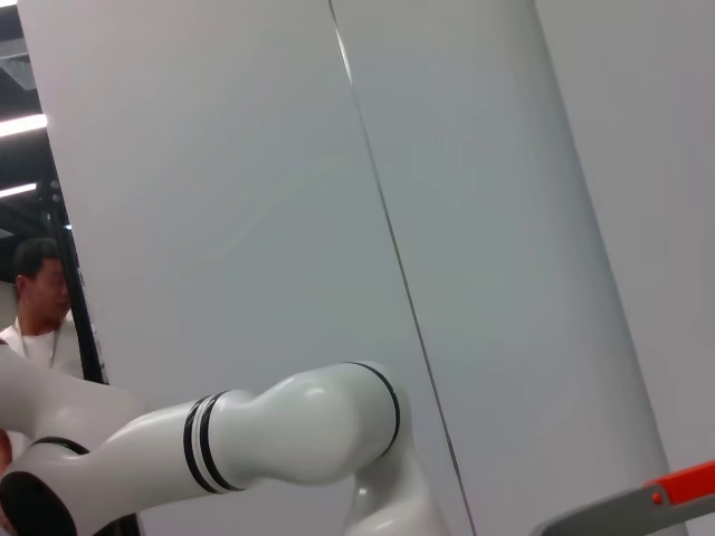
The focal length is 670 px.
Question: What's the depth of the surface at column 13, row 54 in this frame (cm)?
Answer: Approx. 359.4 cm

Question: For this image, is the camera closer to the surface at column 288, row 230 or not, when compared with the surface at column 665, row 53? True or false?
Answer: False

Question: How far off is the surface at column 145, row 84 from the surface at column 13, row 54 (cm)?
Answer: Approx. 324.2 cm

Question: Estimate the distance from the camera to the surface at column 145, row 84. Give it in cm.
Answer: Approx. 89.7 cm

Question: From the camera's viewpoint, is the surface at column 329, row 302 closer in than the surface at column 669, row 95? True or false?
Answer: False

Question: Compute the depth of the surface at column 121, row 353 in camera coordinates. Give it in cm.
Answer: Approx. 85.9 cm

Question: Work out how far the surface at column 288, row 230 is from the surface at column 329, row 302. Give it in cm.
Answer: Approx. 10.7 cm

